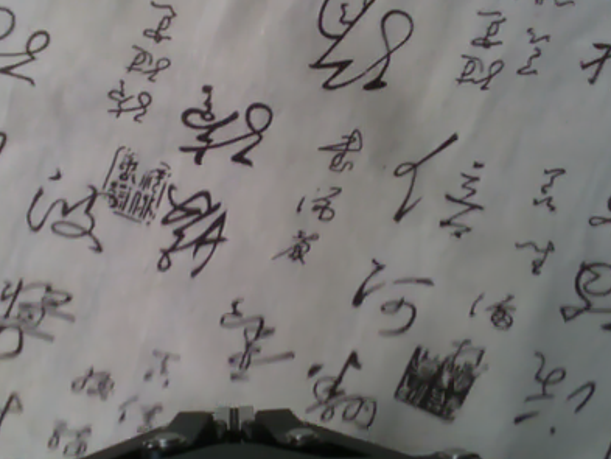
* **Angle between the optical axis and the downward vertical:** 10 deg
